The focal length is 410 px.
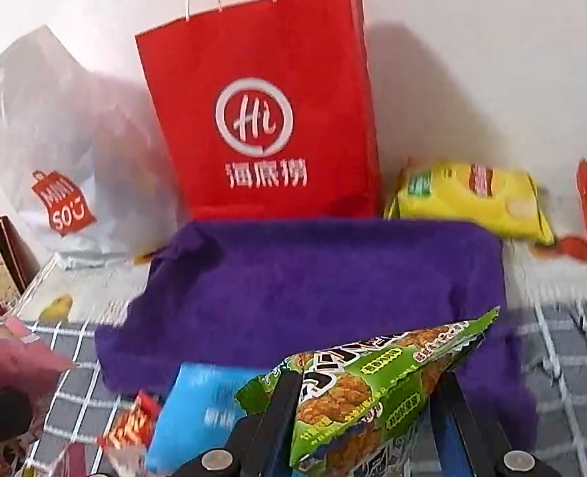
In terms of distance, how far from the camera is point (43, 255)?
79.0cm

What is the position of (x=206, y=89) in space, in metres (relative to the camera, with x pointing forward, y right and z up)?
(0.395, -0.093, 0.151)

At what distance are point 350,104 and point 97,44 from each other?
1.282ft

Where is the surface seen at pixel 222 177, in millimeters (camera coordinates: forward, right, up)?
(458, -81, 69)

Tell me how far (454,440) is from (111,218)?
0.477 m

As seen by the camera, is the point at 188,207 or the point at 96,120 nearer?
the point at 96,120

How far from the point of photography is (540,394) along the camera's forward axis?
0.832 feet

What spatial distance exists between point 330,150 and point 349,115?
42 millimetres

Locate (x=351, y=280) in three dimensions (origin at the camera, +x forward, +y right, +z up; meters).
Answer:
(0.400, 0.057, -0.041)

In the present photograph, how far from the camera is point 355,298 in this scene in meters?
0.379

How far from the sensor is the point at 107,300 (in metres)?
0.464

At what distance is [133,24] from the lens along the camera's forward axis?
46.9cm

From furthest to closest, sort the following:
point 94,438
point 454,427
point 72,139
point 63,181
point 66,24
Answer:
point 66,24
point 63,181
point 72,139
point 94,438
point 454,427

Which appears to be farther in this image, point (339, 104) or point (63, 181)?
point (63, 181)

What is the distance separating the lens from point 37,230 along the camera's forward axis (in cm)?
50.8

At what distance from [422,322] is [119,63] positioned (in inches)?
19.98

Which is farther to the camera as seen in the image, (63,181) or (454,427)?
(63,181)

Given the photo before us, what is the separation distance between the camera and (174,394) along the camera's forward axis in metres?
0.265

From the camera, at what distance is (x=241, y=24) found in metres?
0.345

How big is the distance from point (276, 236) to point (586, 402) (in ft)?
1.151

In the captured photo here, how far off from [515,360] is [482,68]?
339 mm

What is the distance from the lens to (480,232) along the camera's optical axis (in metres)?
0.377

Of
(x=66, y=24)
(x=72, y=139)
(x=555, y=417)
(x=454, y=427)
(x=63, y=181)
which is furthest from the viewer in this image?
(x=66, y=24)
